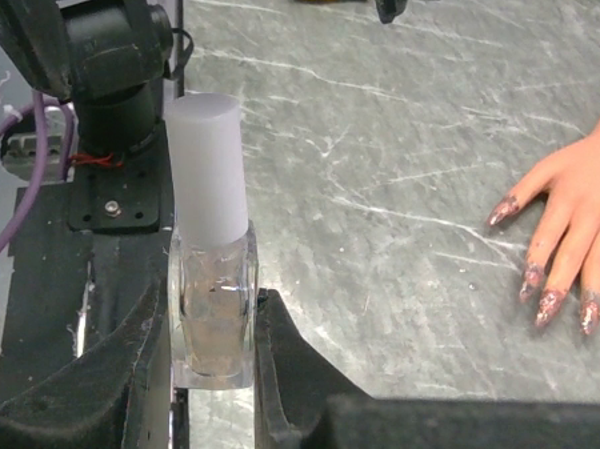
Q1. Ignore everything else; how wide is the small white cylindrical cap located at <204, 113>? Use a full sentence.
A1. The breadth of the small white cylindrical cap located at <204, 113> is about 0.015 meters.

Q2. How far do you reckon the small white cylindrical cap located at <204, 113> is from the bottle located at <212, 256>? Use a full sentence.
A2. The real-world distance between the small white cylindrical cap located at <204, 113> and the bottle located at <212, 256> is approximately 0.032 meters.

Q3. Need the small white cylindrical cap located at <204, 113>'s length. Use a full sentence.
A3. The physical length of the small white cylindrical cap located at <204, 113> comes to roughly 0.033 meters.

